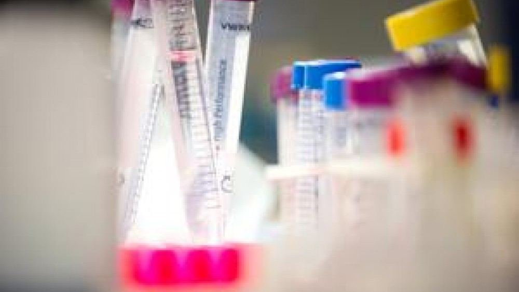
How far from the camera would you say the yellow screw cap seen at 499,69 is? 61.3 cm.
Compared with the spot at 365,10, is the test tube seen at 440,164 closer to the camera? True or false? true
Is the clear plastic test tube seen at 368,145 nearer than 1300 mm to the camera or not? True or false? true
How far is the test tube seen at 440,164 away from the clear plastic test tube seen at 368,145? It comes to 3.6 cm.
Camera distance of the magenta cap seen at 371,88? The depth is 56.2 cm.
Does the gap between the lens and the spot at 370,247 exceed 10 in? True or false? true
